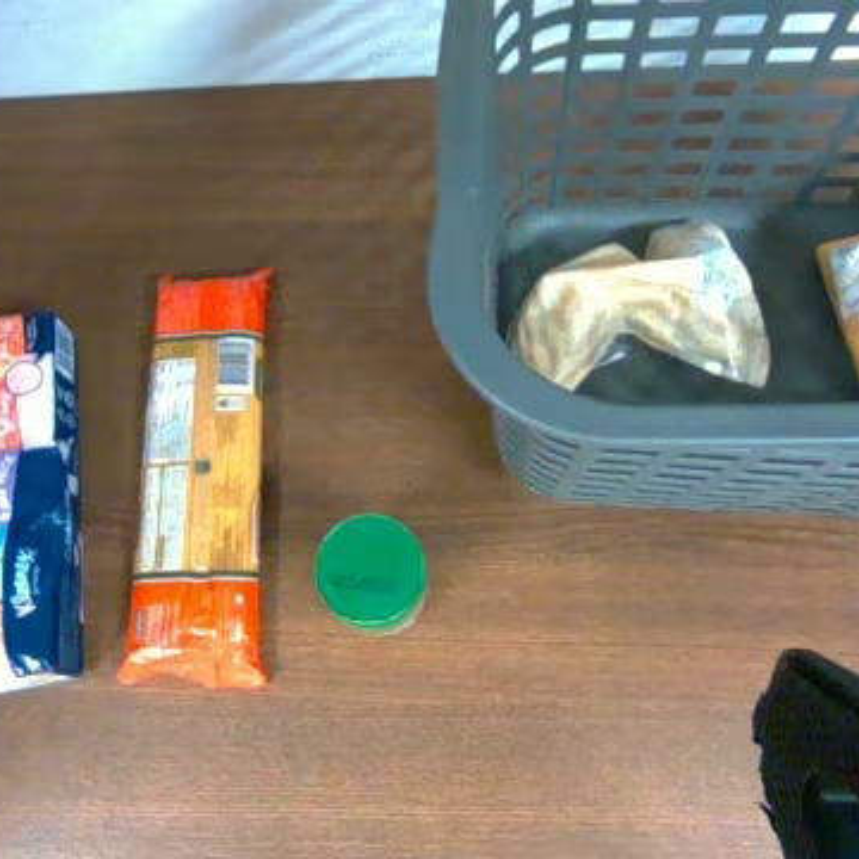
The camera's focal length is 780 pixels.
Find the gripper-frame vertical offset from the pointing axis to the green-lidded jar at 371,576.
It's 20.3 cm down in the gripper's frame.
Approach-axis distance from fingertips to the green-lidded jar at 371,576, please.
Close to 29.9 cm.
